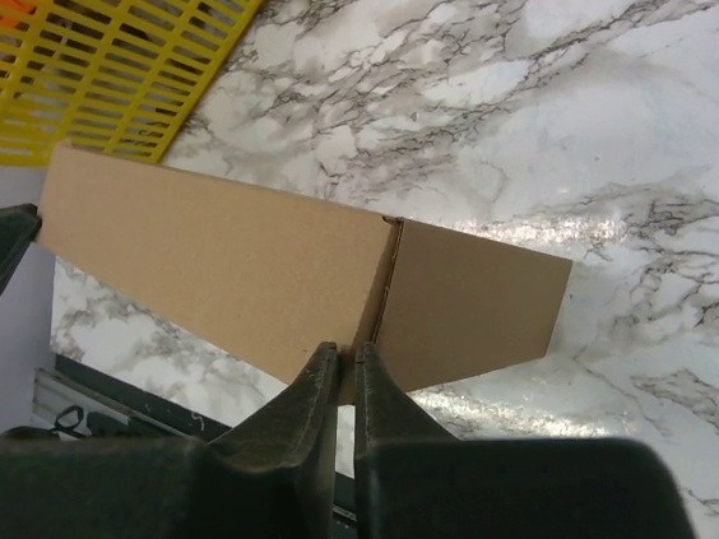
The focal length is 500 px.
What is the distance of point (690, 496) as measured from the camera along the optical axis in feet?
0.806

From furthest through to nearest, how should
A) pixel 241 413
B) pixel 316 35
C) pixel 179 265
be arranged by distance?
1. pixel 241 413
2. pixel 316 35
3. pixel 179 265

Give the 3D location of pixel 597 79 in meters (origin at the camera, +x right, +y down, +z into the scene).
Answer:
(0.137, -0.109, 0.287)

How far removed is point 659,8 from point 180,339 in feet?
1.612

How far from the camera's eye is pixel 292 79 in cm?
44.4

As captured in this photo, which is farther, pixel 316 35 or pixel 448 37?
pixel 316 35

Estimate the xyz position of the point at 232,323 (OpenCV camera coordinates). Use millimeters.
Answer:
(-46, 19, 181)

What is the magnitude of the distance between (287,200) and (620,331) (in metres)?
0.204

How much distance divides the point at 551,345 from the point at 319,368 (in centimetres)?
21.8

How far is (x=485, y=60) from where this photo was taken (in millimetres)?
331

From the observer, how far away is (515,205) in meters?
0.313

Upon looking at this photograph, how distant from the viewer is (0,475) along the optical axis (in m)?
0.033

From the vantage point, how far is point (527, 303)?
0.247 m

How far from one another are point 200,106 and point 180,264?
1.228 feet

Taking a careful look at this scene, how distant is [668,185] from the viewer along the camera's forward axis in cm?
26.1

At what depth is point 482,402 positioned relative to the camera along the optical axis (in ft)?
1.046

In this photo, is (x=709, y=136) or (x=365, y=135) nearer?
(x=709, y=136)

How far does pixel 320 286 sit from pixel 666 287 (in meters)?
0.202

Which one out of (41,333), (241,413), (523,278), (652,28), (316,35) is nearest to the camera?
(523,278)

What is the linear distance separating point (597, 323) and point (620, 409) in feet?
0.160

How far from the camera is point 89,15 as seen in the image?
39.4 cm

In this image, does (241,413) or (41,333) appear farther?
(41,333)

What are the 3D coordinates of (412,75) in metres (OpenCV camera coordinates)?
(0.039, -0.140, 0.366)
